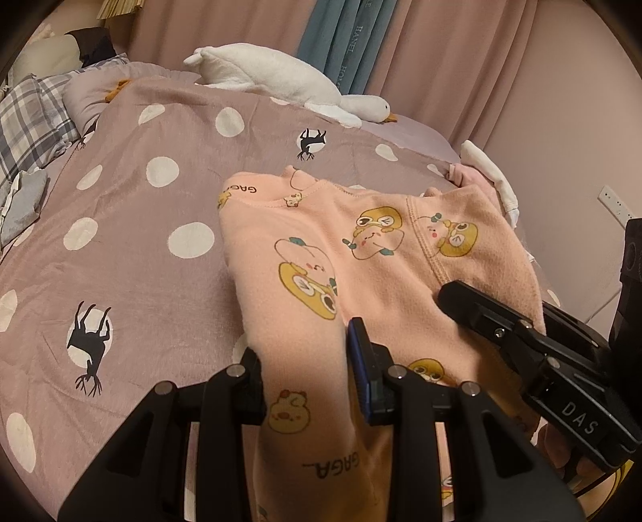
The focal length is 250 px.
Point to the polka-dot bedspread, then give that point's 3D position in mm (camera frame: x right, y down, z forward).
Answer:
(133,257), at (-242, -6, 247)

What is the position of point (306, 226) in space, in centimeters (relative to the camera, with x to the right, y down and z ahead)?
(-0.9, -2.2, 14.8)

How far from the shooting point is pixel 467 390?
0.062 metres

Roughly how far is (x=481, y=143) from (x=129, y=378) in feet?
6.139

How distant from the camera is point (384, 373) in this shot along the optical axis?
0.076m

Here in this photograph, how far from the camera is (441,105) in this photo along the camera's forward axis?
3.609 feet

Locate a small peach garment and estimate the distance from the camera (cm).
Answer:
[361,257], 14.9 cm

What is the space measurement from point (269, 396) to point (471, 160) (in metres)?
0.768

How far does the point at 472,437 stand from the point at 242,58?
2.436 feet

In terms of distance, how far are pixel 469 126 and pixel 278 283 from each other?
1.687 m

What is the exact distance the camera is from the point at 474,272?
119 millimetres

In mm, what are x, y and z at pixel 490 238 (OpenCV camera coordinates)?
(99, -14, 119)

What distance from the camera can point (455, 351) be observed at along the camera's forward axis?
4.18 inches

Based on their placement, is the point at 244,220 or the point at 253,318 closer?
the point at 253,318

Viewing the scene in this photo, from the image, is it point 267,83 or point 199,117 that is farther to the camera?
point 267,83

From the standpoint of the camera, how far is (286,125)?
51.1cm

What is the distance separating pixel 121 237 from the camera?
260 mm

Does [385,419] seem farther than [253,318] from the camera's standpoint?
No

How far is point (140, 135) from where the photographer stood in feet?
1.126
